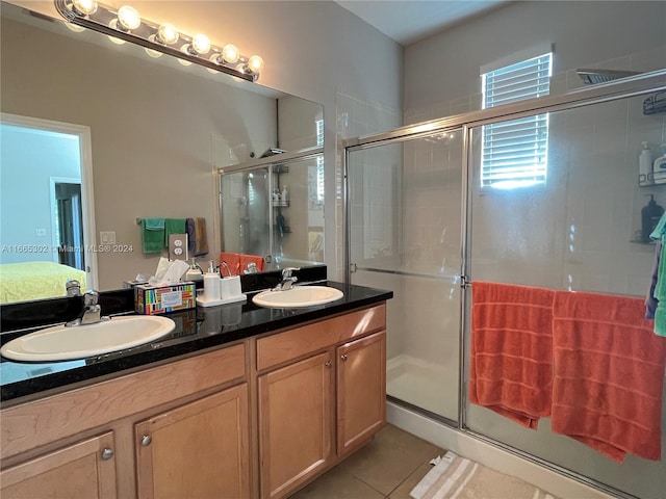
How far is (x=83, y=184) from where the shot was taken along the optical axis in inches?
53.4

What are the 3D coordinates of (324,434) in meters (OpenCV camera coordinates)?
(-0.04, 0.84, 1.62)

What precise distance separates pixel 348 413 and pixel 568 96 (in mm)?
1748

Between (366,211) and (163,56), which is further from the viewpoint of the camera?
(366,211)

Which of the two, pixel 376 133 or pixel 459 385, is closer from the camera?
pixel 459 385

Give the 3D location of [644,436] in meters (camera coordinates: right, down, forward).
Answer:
(1.21, 0.73, 1.38)

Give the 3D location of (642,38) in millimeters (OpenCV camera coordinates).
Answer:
(1664, -1133, 1912)

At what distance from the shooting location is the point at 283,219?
217 centimetres

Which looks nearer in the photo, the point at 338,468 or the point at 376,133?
the point at 338,468

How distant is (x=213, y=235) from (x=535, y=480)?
6.37ft

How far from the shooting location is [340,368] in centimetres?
168

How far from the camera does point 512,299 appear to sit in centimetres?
171

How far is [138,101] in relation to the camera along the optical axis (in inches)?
58.8

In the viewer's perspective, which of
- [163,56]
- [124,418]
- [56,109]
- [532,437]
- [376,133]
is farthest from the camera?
[376,133]

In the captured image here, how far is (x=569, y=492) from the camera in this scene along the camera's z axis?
1596 millimetres

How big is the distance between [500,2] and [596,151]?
45.1 inches

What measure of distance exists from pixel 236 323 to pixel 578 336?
1.44 m

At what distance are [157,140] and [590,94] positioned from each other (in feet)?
6.07

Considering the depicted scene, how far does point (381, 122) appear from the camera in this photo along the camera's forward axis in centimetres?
271

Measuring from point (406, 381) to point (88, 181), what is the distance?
90.4 inches

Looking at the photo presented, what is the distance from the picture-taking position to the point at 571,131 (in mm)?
2119

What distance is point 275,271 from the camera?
2031mm

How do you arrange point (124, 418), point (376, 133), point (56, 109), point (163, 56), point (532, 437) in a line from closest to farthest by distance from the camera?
point (124, 418)
point (56, 109)
point (163, 56)
point (532, 437)
point (376, 133)
